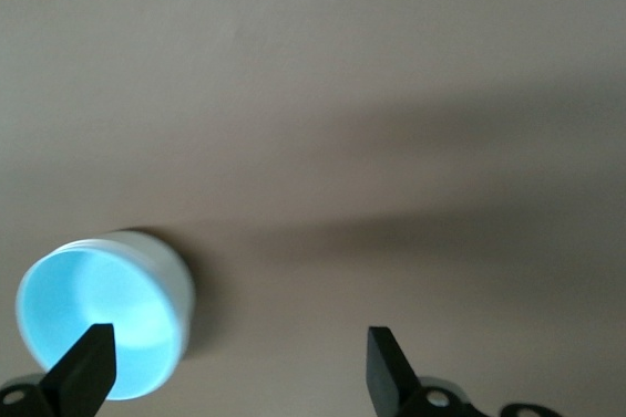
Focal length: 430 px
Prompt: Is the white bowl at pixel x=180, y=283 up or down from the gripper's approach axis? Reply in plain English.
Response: It's down in the gripper's frame.

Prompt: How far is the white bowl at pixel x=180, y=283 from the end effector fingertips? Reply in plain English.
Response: 157 millimetres away.

